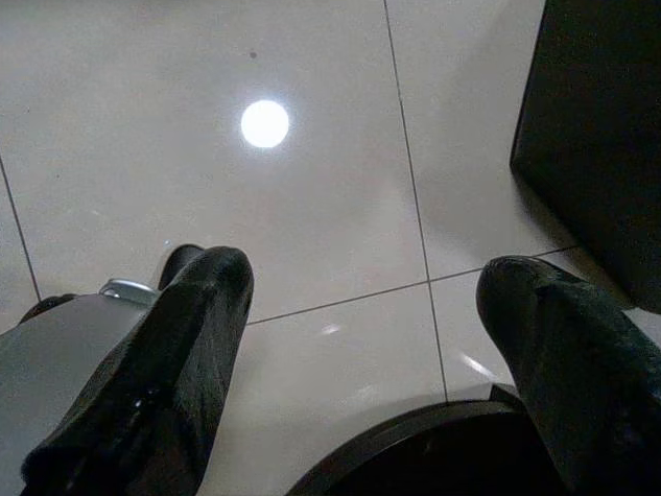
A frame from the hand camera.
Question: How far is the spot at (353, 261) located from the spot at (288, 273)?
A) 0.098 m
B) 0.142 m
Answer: A

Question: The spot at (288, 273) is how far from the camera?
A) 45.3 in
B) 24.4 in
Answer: B

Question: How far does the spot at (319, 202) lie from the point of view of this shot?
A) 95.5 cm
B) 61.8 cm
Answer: B

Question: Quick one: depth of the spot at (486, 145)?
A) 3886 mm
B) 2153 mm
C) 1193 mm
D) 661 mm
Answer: D

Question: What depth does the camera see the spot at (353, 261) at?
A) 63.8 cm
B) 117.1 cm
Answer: A

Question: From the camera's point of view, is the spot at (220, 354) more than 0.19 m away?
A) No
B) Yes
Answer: A

